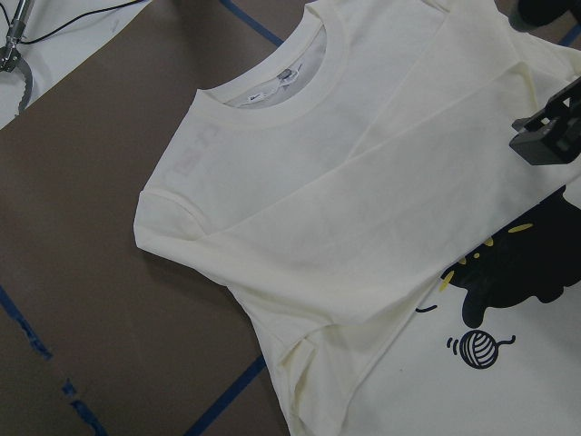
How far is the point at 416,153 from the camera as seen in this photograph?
1.376 feet

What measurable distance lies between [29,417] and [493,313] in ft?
1.377

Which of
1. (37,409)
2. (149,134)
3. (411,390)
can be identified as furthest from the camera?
(149,134)

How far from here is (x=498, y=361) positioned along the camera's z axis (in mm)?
350

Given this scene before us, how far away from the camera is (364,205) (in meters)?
0.408

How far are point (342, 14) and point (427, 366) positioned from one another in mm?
389

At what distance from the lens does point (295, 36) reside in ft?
1.595

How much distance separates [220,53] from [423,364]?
39.5cm

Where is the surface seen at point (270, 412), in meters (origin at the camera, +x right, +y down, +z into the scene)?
(-0.018, 0.163, 0.357)

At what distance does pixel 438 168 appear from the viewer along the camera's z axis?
411mm

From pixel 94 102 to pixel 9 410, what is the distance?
0.327 m

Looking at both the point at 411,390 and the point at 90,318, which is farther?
the point at 90,318

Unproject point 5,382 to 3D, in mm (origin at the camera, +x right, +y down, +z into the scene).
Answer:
(-264, 151, 389)

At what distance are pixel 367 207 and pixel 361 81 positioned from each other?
147 mm

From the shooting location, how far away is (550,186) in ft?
1.289

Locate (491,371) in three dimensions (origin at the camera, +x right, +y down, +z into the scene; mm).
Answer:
(166, 125, 348)

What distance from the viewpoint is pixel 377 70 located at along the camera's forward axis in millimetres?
459

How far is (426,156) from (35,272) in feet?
1.333

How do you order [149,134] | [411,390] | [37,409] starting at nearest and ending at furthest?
[411,390] → [37,409] → [149,134]

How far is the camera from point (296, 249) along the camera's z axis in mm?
400

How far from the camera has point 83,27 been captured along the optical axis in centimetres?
67.1

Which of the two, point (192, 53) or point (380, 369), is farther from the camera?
point (192, 53)

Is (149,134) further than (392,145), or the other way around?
(149,134)
